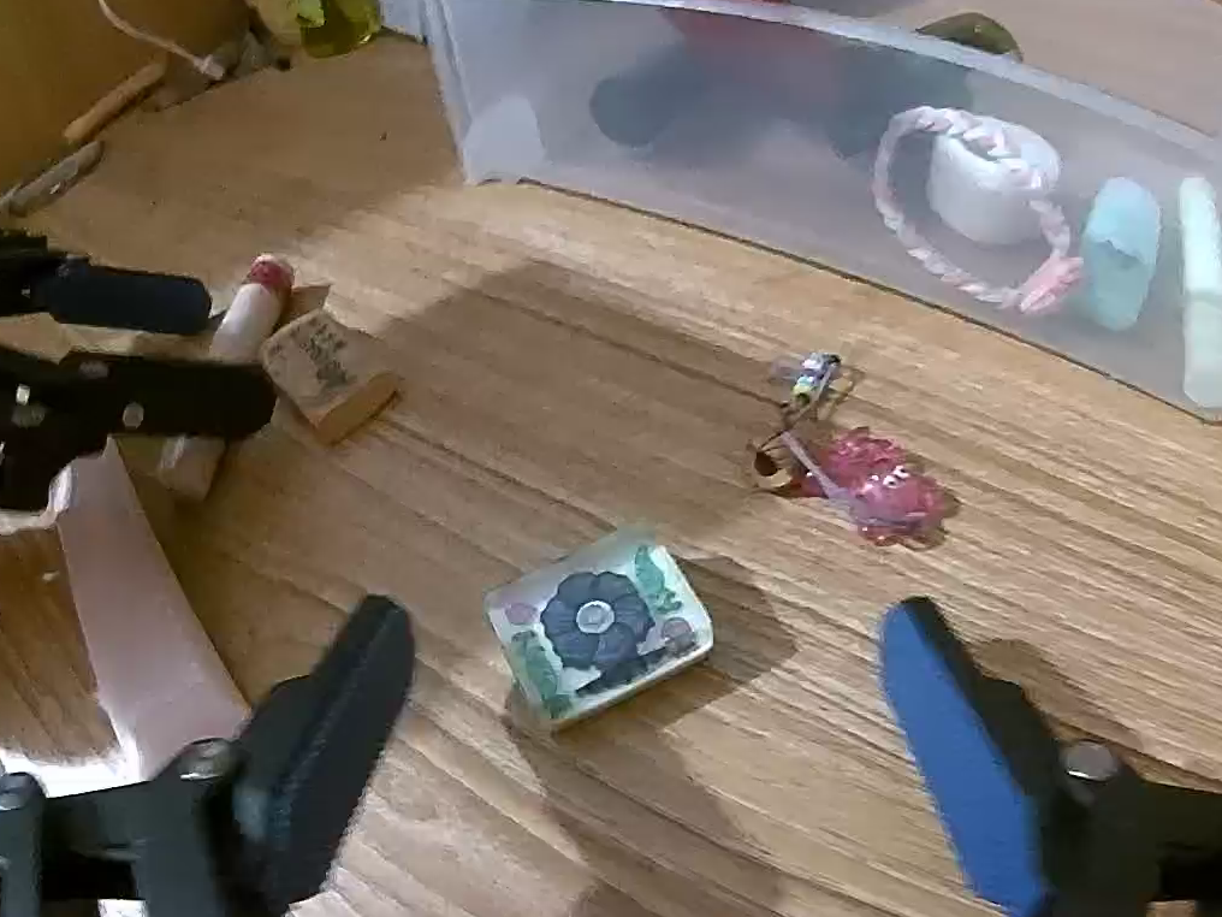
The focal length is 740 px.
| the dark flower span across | 1.8 cm |
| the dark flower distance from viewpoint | 12.4 cm |
